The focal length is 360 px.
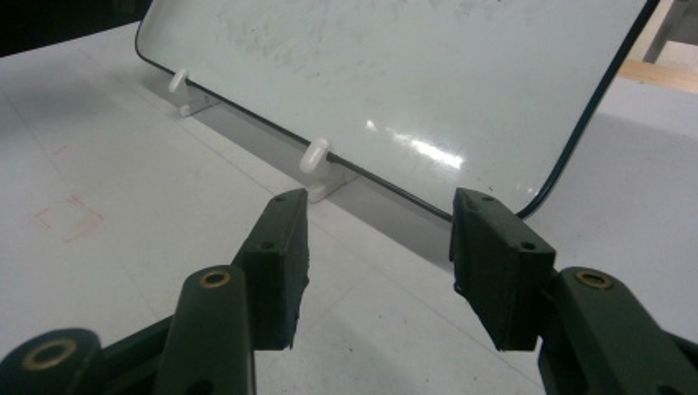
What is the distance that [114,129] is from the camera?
1.006ft

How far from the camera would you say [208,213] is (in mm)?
225

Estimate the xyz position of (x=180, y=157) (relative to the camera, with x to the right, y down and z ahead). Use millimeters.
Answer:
(-127, -30, 270)

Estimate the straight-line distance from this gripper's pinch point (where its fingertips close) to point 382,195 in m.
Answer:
0.114

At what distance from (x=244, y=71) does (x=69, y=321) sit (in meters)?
0.188

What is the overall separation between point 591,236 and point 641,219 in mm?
34

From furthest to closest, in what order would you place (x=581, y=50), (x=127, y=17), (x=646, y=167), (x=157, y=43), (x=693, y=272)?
(x=127, y=17)
(x=157, y=43)
(x=646, y=167)
(x=693, y=272)
(x=581, y=50)

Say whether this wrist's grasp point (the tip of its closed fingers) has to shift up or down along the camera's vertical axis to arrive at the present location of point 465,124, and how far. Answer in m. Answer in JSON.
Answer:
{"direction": "up", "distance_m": 0.042}

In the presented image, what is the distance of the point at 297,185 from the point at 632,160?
224 mm

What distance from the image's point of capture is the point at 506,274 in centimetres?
7.4

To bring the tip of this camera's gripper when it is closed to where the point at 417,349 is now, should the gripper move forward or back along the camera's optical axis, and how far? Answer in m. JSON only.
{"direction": "forward", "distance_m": 0.041}

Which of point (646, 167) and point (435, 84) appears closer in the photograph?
point (435, 84)

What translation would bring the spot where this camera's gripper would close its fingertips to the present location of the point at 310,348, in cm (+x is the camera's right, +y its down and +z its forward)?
(-2.6, 6.0, 4.6)

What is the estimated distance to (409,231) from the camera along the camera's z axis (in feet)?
0.664

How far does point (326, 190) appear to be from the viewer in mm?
223

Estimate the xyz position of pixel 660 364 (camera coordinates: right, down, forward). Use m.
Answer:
(0.043, 0.023, 0.049)

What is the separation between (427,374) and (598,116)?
0.250 m

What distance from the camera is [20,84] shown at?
385 mm

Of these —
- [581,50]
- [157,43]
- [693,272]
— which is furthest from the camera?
[157,43]

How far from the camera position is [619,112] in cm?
27.8

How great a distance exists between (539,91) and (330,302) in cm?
13.7

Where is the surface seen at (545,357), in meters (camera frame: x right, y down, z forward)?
(0.039, 0.032, 0.070)

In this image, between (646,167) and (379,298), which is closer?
(379,298)

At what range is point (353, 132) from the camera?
0.204 meters

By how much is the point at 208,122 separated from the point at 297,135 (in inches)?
4.76

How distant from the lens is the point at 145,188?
24.6cm
